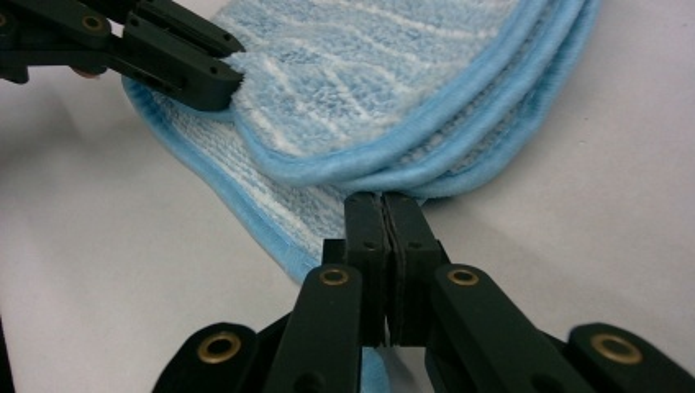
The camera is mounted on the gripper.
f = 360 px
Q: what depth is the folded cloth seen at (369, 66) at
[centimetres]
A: 11.0 cm.
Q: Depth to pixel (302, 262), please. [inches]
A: 4.0 in.
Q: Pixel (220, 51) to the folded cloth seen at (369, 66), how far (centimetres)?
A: 6.7 cm.
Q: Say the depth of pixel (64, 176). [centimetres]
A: 17.4 cm.
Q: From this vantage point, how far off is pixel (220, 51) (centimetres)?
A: 14.0 cm.
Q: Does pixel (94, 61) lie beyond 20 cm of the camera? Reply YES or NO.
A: NO.
